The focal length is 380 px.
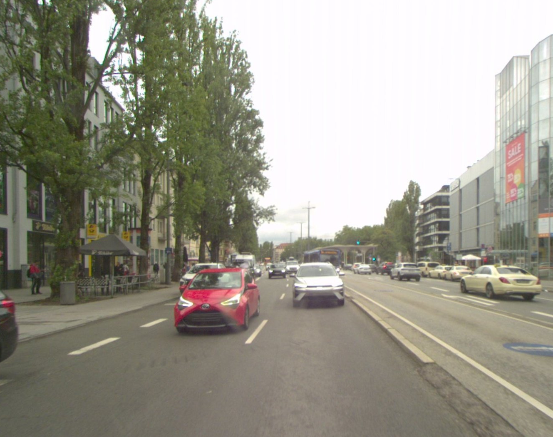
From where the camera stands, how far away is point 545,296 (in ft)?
43.6

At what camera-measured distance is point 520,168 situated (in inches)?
1540

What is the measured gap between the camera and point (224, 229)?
44.9 metres

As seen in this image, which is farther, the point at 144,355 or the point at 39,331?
the point at 39,331

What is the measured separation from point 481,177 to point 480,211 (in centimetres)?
663

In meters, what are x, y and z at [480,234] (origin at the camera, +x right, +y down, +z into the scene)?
(37.95, 2.94, 66.10)

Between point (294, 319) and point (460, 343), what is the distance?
196 inches

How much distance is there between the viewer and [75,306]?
1516 centimetres

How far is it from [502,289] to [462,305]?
1898 millimetres

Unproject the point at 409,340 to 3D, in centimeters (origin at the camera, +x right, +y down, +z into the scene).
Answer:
(270, 245, 713)

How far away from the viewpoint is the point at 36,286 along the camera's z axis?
64.4 feet

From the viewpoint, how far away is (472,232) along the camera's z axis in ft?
233

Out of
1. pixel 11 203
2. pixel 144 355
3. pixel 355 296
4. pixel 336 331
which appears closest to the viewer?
pixel 144 355

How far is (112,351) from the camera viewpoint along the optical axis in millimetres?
7726

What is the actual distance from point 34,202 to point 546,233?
137ft

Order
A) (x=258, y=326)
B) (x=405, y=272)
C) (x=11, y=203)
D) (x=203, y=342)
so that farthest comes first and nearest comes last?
(x=405, y=272), (x=11, y=203), (x=258, y=326), (x=203, y=342)

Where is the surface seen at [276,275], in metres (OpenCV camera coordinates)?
(0.32, 5.94, 38.30)

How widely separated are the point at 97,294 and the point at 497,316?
1859 centimetres

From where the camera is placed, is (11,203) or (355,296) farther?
(11,203)

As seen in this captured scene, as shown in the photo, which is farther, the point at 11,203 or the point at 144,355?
the point at 11,203

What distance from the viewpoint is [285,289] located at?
74.6ft

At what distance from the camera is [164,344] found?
818 centimetres

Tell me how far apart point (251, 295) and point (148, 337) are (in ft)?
8.56
